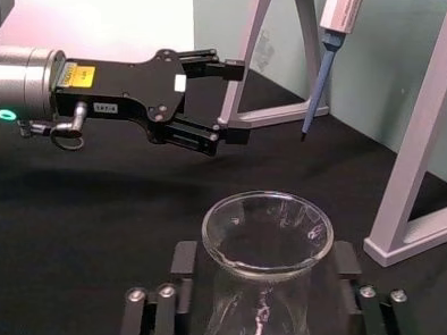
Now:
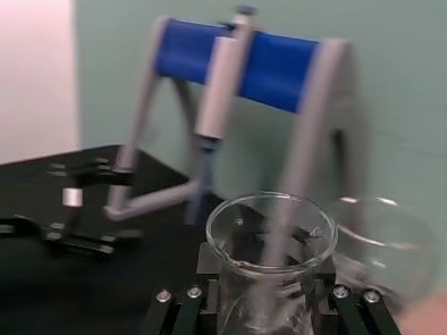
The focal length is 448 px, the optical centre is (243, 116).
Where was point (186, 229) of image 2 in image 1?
[298, 145]
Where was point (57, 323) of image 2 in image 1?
[162, 216]
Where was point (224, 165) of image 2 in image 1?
[344, 84]
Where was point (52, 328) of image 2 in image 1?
[157, 221]
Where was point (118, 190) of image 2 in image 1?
[229, 99]
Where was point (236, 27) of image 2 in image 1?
out of view
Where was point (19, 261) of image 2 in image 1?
[131, 158]
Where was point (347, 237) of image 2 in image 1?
out of view
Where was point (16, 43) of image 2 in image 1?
out of view
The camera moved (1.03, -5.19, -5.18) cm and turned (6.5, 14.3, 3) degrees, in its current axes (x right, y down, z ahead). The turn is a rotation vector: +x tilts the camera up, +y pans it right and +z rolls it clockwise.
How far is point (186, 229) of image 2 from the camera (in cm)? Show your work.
Match in image 1: (298, 145)
Lens distortion: small
Without the rotation = (298, 145) rotated by (-6.5, -14.3, -3) degrees = (188, 197)
Parallax in y = 197 − 229 = -32 px
Pixels from centre = 197 − 116 = 81 px
Depth = (focal length × move down − pixels from centre × move ahead) / parallax = (448 × (-5.19) − 81 × (-5.18)) / (-32) = (-2325.12 − (-419.58)) / (-32) = -1905.54 / (-32) = 59.5 cm
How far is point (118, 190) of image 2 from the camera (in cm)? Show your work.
Match in image 1: (229, 99)
Lens distortion: small
Without the rotation = (229, 99) rotated by (-6.5, -14.3, -3) degrees = (114, 154)
Parallax in y = 154 − 190 = -36 px
Pixels from centre = 154 − 116 = 38 px
Depth = (focal length × move down − pixels from centre × move ahead) / parallax = (448 × (-5.19) − 38 × (-5.18)) / (-36) = (-2325.12 − (-196.84)) / (-36) = -2128.28 / (-36) = 59.1 cm
